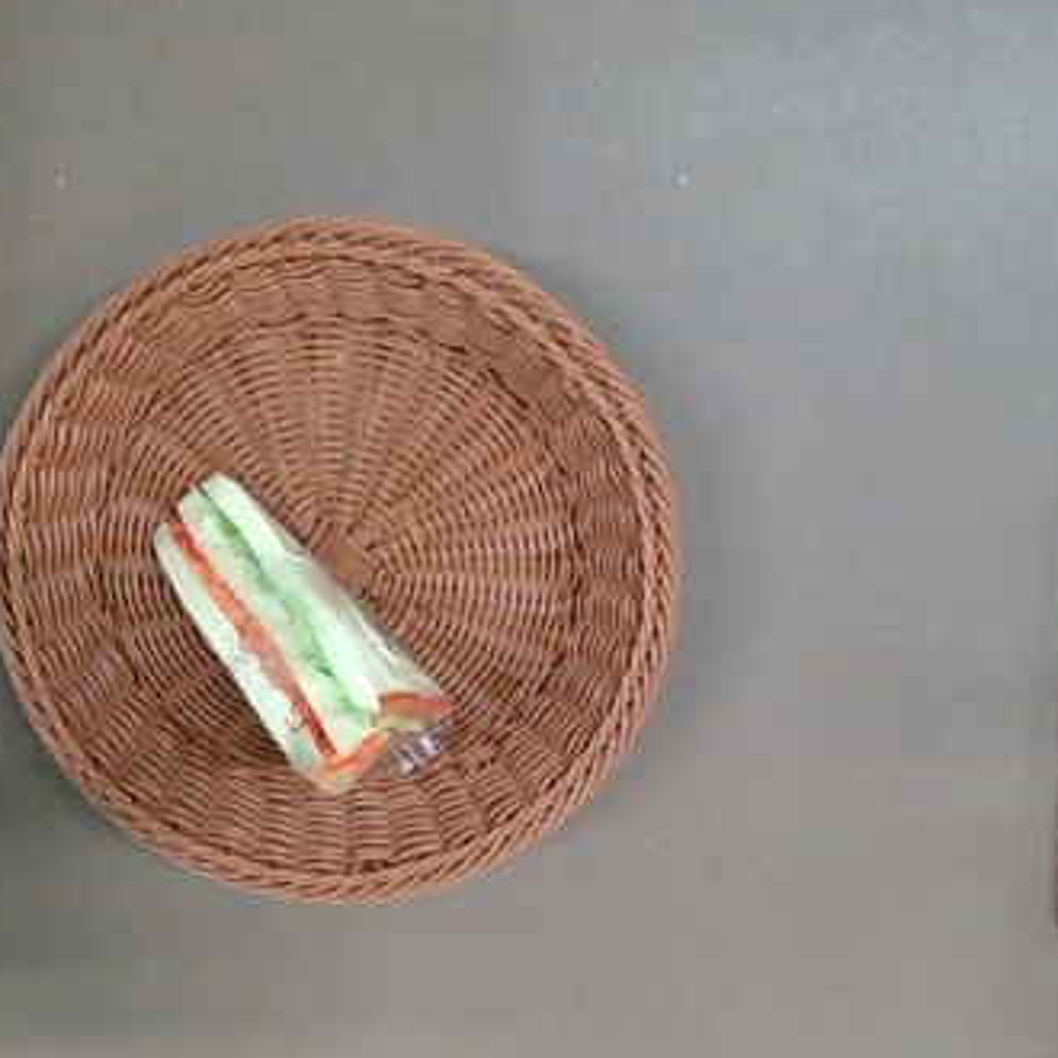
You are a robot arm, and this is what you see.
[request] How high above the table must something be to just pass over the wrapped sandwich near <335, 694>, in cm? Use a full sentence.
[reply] Measured up from the table, the highest point of the wrapped sandwich near <335, 694> is at 11.9 centimeters.
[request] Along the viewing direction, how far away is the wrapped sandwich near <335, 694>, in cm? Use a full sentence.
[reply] The estimated depth of the wrapped sandwich near <335, 694> from the camera is 48.5 centimeters.
